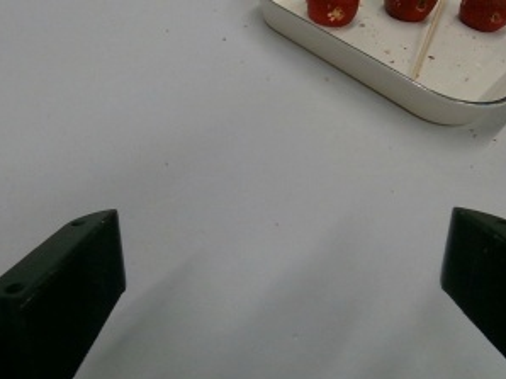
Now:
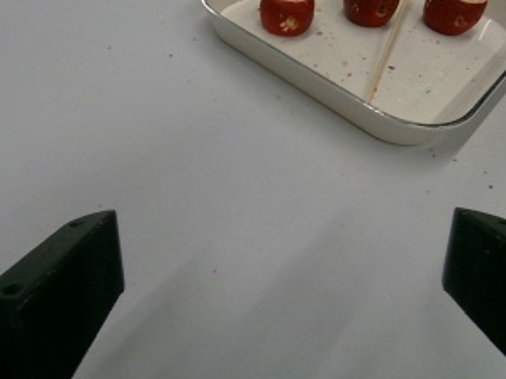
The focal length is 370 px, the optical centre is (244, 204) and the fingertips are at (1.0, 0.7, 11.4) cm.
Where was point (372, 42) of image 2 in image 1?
[413, 35]
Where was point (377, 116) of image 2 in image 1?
[425, 94]
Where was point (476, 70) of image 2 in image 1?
out of view
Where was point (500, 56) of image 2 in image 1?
out of view
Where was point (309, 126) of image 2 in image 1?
[356, 105]
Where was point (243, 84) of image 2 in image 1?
[293, 66]
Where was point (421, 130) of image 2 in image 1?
[467, 107]
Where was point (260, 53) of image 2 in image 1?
[310, 38]
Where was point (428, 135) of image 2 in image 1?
[472, 114]
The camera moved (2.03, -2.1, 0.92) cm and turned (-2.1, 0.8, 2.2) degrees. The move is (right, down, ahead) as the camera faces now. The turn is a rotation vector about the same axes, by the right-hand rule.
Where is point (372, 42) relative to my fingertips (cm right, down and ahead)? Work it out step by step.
Same point in image 1: (413, 35)
Lens distortion: small
With the camera's turn undone = (413, 35) rotated by (2.1, -0.8, -2.2) degrees = (403, 13)
Shift in x = 403 - 372 = 31 px
Pixels from centre = 403 - 244 = 159 px
Depth = (focal length * move right - pixels from centre * move ahead) / shift = (370 * 2.03 - 159 * 0.92) / 31 = (751.1 - 146.28) / 31 = 604.82 / 31 = 19.5 cm
Right of the camera = (x - centre x) * depth / focal length = (372 - 244) * 19.5 / 370 = 6.7 cm
Down from the camera = (y - centre y) * depth / focal length = (42 - 204) * 19.5 / 370 = -8.5 cm
Offset = (right, down, depth) - fingertips = (6.7, -8.5, 19.5) - (1.0, 0.7, 11.4) = (5.7, -9.2, 8.1) cm
Would the fingertips close on that exact spot? no
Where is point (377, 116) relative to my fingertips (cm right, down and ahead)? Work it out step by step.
Same point in image 1: (425, 94)
Lens distortion: small
With the camera's turn undone = (425, 94) rotated by (2.1, -0.8, -2.2) degrees = (416, 73)
Shift in y = 73 - 116 = -43 px
Pixels from centre = 73 - 204 = -131 px
Depth = (focal length * move down - pixels from centre * move ahead) / shift = (370 * (-2.1) - (-131) * 0.92) / (-43) = (-777 - (-120.52)) / (-43) = -656.48 / (-43) = 15.3 cm
Right of the camera = (x - centre x) * depth / focal length = (377 - 244) * 15.3 / 370 = 5.5 cm
Down from the camera = (y - centre y) * depth / focal length = (116 - 204) * 15.3 / 370 = -3.6 cm
Offset = (right, down, depth) - fingertips = (5.5, -3.6, 15.3) - (1.0, 0.7, 11.4) = (4.5, -4.3, 3.9) cm
Would the fingertips close on that exact spot? no
